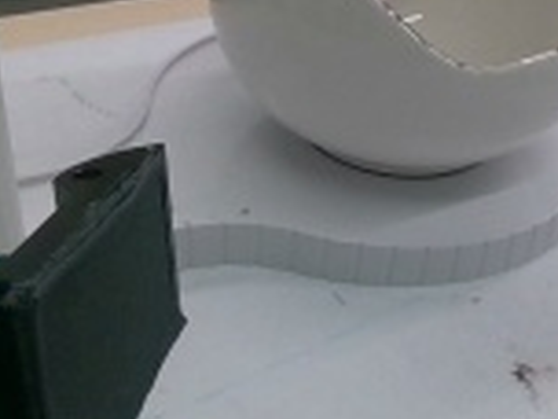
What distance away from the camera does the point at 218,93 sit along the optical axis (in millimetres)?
312

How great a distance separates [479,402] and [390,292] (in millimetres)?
46

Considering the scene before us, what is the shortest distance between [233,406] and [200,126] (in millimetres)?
117

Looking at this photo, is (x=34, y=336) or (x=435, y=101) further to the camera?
(x=435, y=101)

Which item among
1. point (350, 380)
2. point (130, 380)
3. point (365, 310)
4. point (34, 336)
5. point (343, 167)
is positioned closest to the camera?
point (34, 336)

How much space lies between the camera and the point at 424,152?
244mm

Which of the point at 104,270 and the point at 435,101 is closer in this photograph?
the point at 104,270

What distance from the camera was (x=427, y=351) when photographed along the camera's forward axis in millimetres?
224

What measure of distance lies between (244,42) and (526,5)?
0.114 metres

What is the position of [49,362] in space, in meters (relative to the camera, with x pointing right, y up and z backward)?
(-0.020, -0.013, -0.074)

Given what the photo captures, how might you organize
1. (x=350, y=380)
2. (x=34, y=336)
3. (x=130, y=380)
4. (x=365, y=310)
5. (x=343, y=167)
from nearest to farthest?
1. (x=34, y=336)
2. (x=130, y=380)
3. (x=350, y=380)
4. (x=365, y=310)
5. (x=343, y=167)

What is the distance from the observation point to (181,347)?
22.2 centimetres

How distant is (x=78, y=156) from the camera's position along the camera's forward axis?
0.280m

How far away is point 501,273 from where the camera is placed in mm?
253

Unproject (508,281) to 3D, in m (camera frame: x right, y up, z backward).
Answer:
(0.074, -0.023, -0.249)

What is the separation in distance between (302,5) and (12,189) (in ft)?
0.300

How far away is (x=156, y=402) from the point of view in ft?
0.680

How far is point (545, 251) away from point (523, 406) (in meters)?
0.069

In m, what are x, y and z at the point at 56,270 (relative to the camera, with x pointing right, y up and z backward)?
(-0.020, -0.005, -0.076)

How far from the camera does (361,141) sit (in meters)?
0.244

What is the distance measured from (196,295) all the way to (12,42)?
0.180 metres

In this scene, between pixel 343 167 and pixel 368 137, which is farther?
pixel 343 167

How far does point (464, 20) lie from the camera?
304 millimetres
